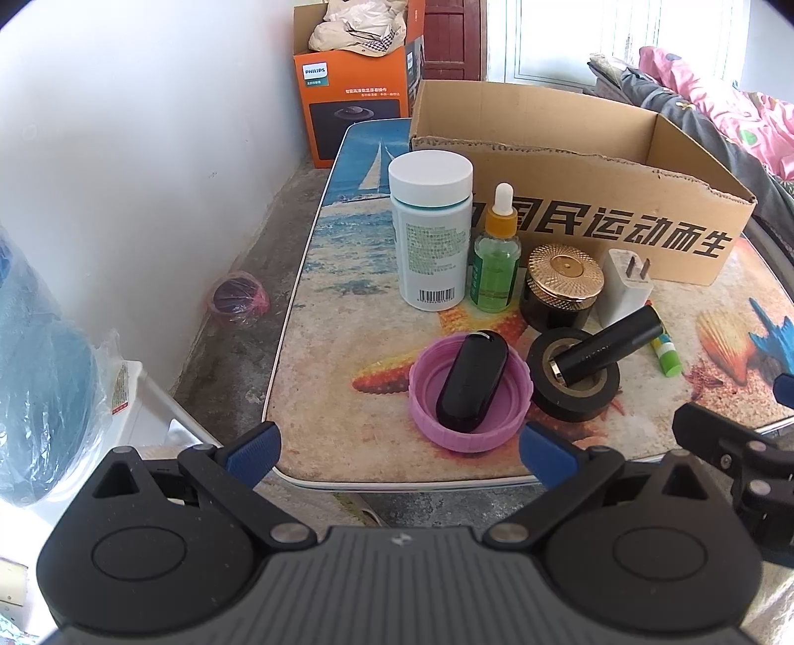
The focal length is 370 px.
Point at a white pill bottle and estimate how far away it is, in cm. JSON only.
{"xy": [430, 230], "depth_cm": 21.7}
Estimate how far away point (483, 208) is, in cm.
25.7
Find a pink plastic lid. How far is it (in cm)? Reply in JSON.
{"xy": [511, 414], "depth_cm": 20.4}
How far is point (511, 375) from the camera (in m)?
0.22
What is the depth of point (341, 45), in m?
1.00
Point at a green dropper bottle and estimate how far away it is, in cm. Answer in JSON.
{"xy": [495, 258], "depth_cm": 23.4}
